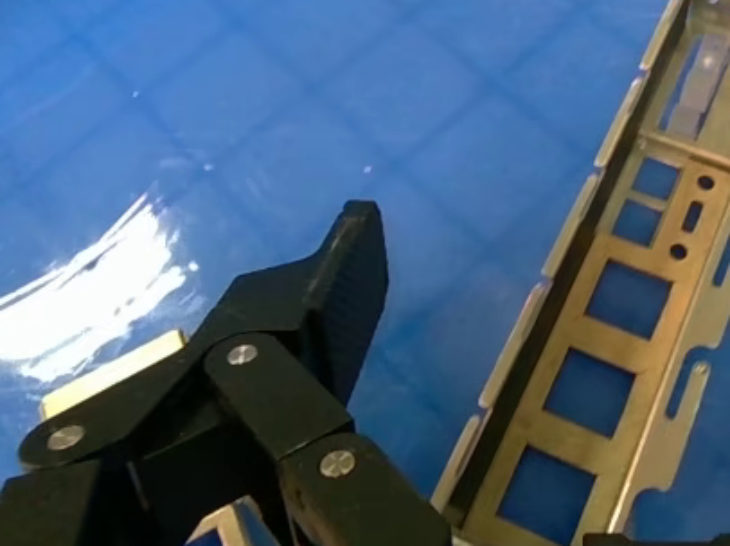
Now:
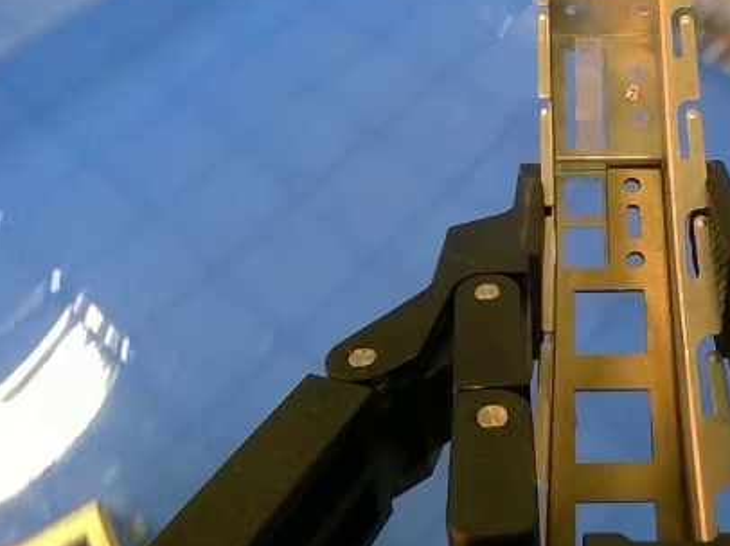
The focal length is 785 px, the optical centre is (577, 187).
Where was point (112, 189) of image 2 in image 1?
[199, 2]
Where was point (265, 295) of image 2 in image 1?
[365, 121]
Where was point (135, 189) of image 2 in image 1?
[224, 2]
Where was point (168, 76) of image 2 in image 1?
out of view
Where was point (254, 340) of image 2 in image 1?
[352, 169]
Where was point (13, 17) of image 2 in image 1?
out of view
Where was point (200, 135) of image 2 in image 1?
out of view
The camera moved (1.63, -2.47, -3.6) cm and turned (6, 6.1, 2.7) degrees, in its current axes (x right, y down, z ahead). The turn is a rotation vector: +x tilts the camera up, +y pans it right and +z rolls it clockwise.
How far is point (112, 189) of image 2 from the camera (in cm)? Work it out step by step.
In image 1: (199, 2)
Lens distortion: small
Without the rotation = (199, 2) rotated by (-6, -6.1, -2.7) degrees = (91, 99)
Disparity in y = 99 - 189 = -90 px
Pixels from centre = 99 - 187 = -88 px
Depth = (focal length * move down - pixels from centre * move ahead) / disparity = (785 * (-2.47) - (-88) * (-3.6)) / (-90) = (-1938.95 - 316.8) / (-90) = -2255.75 / (-90) = 25.1 cm
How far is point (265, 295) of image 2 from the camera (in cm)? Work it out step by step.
In image 1: (365, 121)
Lens distortion: small
Without the rotation = (365, 121) rotated by (-6, -6.1, -2.7) degrees = (272, 215)
Disparity in y = 215 - 295 = -80 px
Pixels from centre = 215 - 187 = 28 px
Depth = (focal length * move down - pixels from centre * move ahead) / disparity = (785 * (-2.47) - 28 * (-3.6)) / (-80) = (-1938.95 - (-100.8)) / (-80) = -1838.15 / (-80) = 23.0 cm
